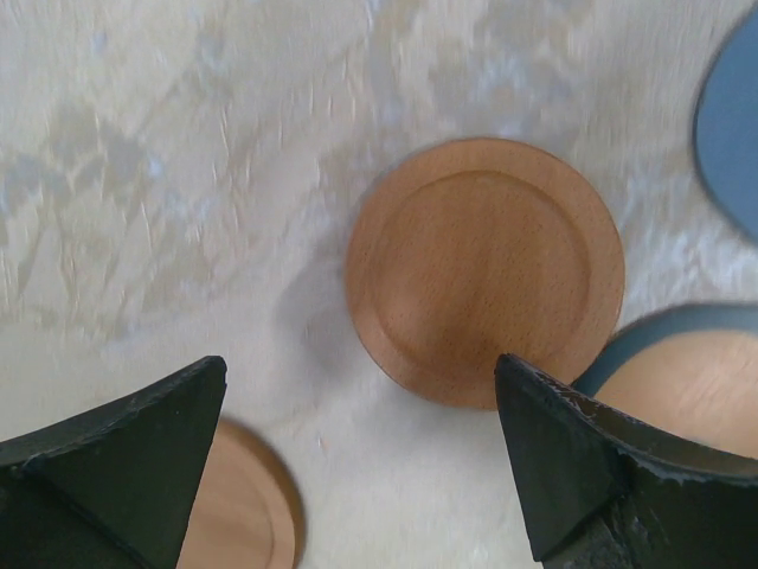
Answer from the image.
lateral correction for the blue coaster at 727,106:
right
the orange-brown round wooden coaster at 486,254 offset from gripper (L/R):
right by 4.1 centimeters
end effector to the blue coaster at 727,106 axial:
4.4 centimeters
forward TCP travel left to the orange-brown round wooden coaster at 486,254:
2.8 centimeters
